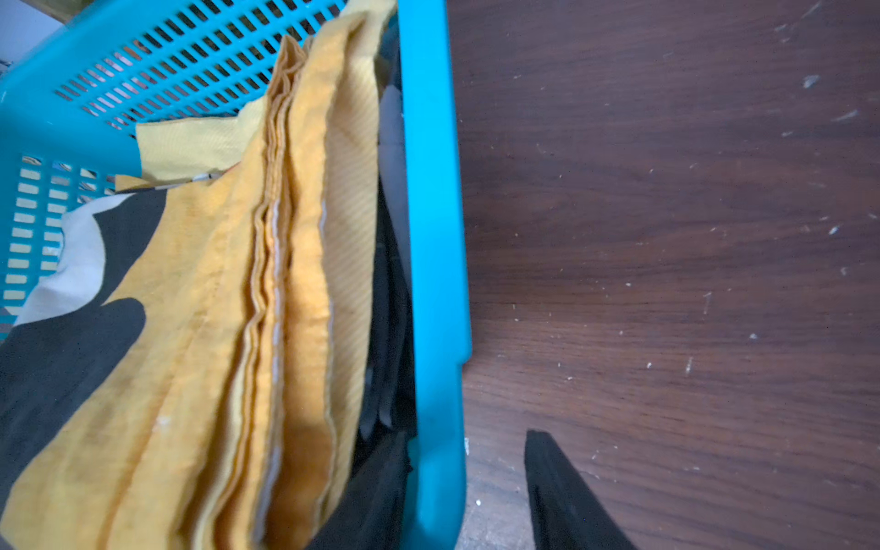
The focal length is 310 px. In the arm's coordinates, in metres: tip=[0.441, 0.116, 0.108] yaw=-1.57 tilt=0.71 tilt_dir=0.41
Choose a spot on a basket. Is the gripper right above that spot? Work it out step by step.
Basket: pixel (157, 60)
Going straight down, the gripper lands at: (447, 451)
Error right in the picture: about -0.200 m
Error up in the picture: about 0.191 m
Picture right, in the arm's axes = (cos(yaw), sin(yaw)) = (cos(-1.57), sin(-1.57)) = (0.001, -1.000)
Picture up, in the arm's axes = (-sin(yaw), cos(yaw)) = (1.000, 0.001)
Move = error right * picture right + error up * picture up = -0.200 * (0.001, -1.000) + 0.191 * (1.000, 0.001) = (0.191, 0.200) m
New position = tip + move = (0.441, 0.116) + (0.191, 0.200) = (0.632, 0.316) m
Distance to move = sqrt(0.191^2 + 0.200^2) = 0.277 m
Lined up (within 0.02 m)? 0.277 >= 0.02, so no
